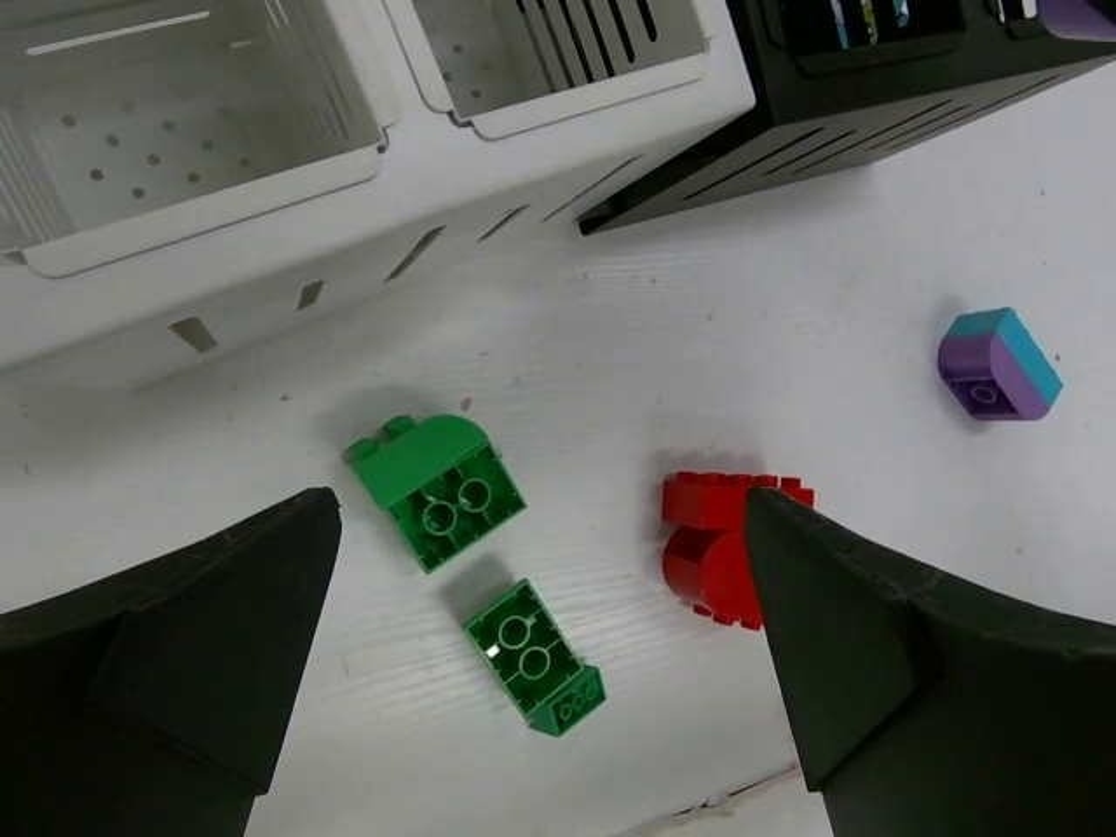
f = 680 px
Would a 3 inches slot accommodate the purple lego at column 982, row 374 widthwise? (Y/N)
Y
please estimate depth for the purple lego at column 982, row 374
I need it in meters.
0.373 meters
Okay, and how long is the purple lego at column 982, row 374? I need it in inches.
2.2 inches
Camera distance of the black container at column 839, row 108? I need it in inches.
7.8 inches
